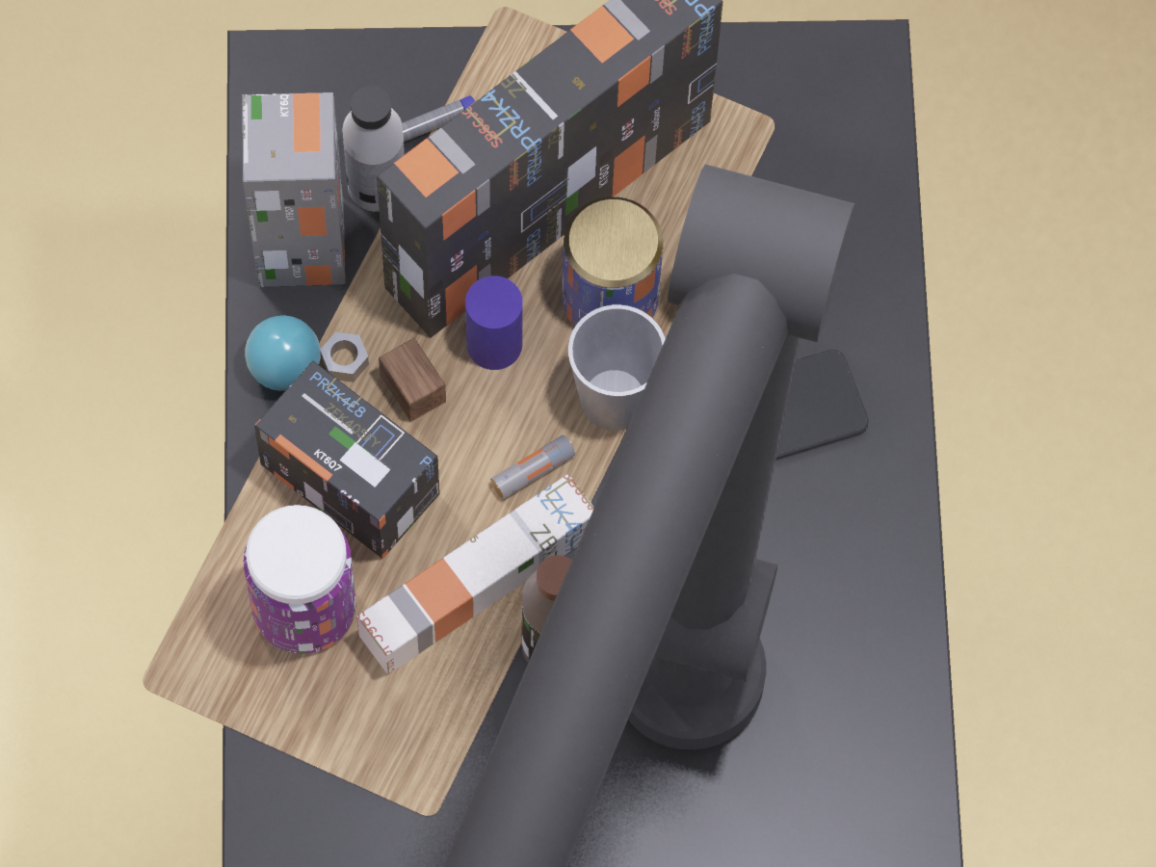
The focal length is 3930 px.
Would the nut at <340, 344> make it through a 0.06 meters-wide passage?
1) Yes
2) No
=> 1) Yes
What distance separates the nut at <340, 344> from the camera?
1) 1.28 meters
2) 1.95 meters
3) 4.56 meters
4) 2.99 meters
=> 4) 2.99 meters
